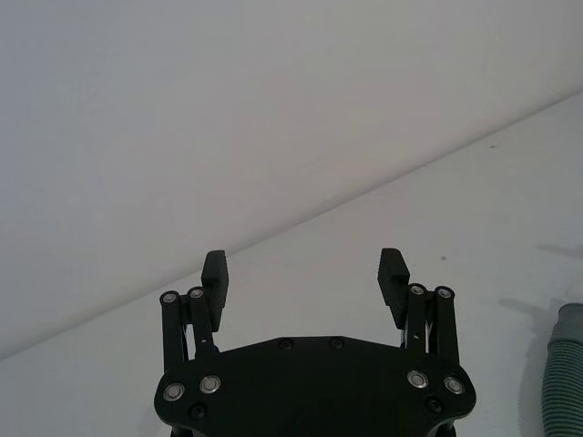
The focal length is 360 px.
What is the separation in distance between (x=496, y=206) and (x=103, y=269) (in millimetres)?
419

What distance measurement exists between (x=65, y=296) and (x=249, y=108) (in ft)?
0.78

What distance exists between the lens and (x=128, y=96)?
0.28m

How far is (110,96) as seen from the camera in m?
0.27

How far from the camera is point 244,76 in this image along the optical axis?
325mm

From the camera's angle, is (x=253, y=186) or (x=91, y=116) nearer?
(x=91, y=116)

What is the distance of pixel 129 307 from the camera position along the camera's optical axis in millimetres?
330

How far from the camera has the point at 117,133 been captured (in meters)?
0.29

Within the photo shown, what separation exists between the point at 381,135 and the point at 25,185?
0.38 m

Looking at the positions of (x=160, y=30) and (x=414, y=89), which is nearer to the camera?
(x=160, y=30)

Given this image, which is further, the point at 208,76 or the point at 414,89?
the point at 414,89

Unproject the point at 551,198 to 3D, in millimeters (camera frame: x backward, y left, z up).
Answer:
(-412, -303, 26)

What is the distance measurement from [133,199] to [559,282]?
0.37 m

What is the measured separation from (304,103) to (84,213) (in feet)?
0.77

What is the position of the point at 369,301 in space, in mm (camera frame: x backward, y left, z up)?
(-303, -67, -69)

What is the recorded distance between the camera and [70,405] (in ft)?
0.81

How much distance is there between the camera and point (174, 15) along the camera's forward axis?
27.2 cm

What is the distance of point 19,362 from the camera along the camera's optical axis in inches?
11.36

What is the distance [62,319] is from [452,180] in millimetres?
464

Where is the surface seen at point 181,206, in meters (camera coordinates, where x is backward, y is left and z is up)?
(-0.344, 0.104, 0.013)

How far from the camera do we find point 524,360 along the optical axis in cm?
24.3
